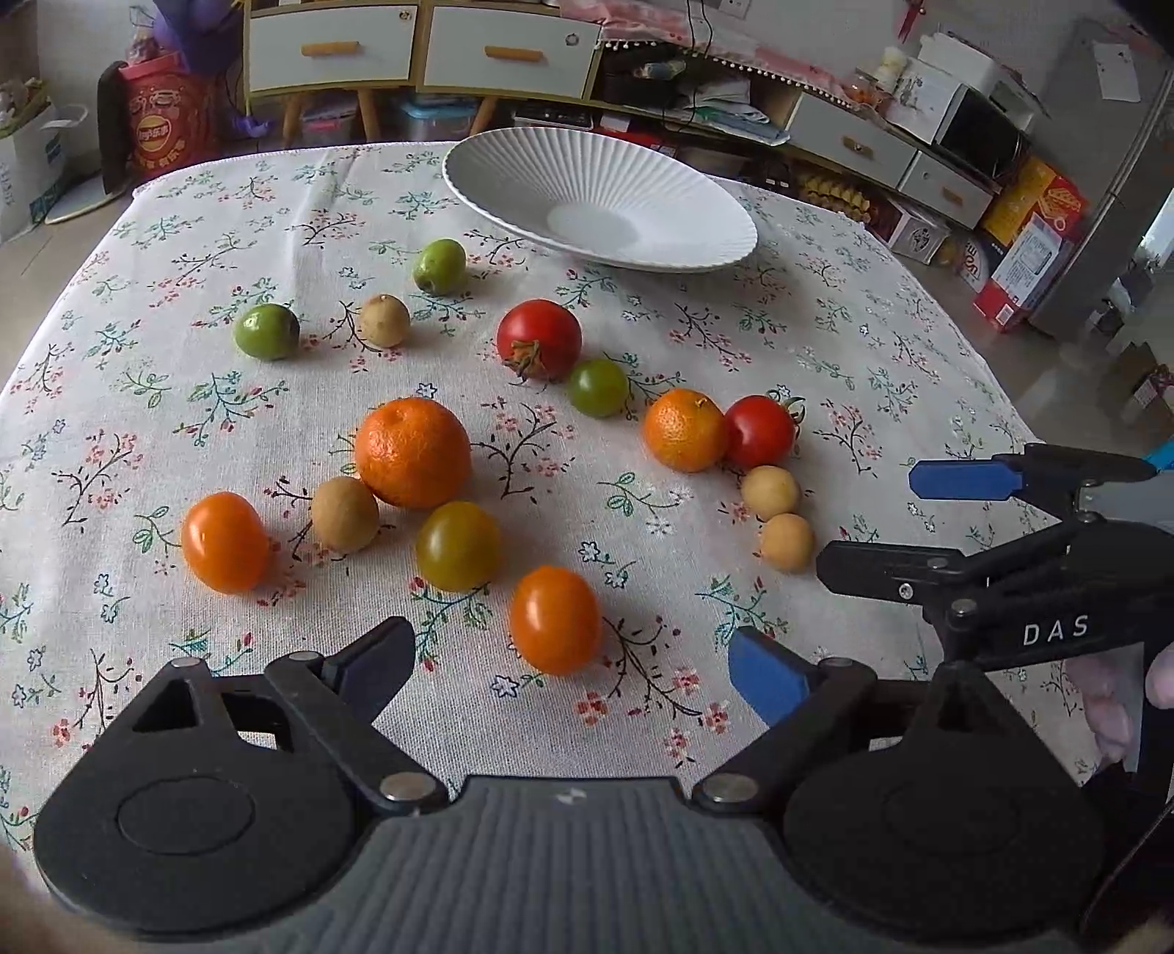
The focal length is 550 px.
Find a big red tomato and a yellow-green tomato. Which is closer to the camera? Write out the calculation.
Big red tomato: pixel (540, 336), depth ≈ 23.2 cm
Yellow-green tomato: pixel (458, 541), depth ≈ 17.6 cm
Depths: 17.6 < 23.2
Closer to the camera: yellow-green tomato
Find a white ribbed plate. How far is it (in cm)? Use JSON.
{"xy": [609, 200], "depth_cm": 35.9}
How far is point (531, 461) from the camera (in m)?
0.229
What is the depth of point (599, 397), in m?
0.237
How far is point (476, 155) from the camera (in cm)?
31.3
